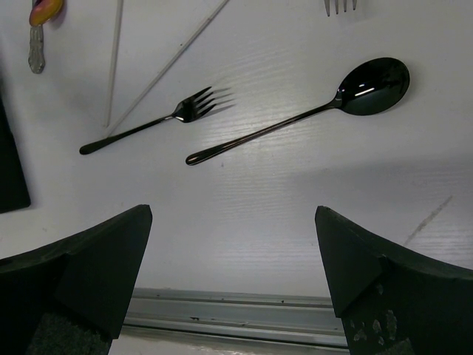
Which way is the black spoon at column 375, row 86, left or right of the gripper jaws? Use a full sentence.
The black spoon at column 375, row 86 lies to the gripper's right.

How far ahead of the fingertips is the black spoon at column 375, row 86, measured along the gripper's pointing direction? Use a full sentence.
Measured along the approach axis, the fingertips are short of the black spoon at column 375, row 86 by 4.0 in.

